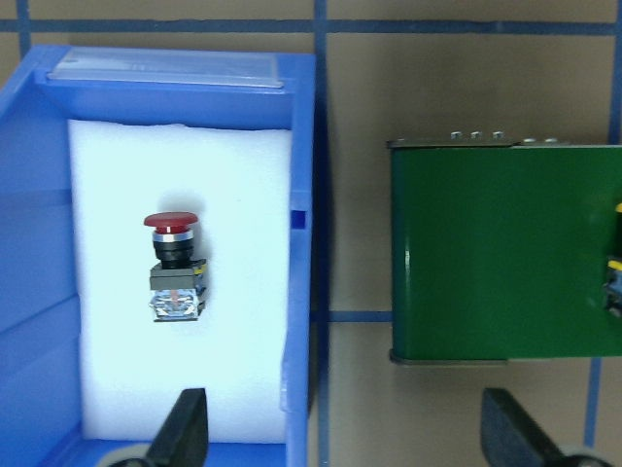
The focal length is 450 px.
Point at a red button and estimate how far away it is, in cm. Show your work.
Pixel: (167, 223)
Opposite edges: (144, 222), (195, 222)
Apparent size = 195 − 144 = 51 px
Real size ≈ 3.7 cm
Depth = focal length × real size ÷ apparent size = 450 × 3.7 ÷ 51 = 32.6 cm
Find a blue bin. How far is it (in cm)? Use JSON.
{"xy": [40, 323], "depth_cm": 31.9}
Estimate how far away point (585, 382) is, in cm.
39.7
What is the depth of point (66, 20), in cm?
35.1
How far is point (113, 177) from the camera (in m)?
0.355
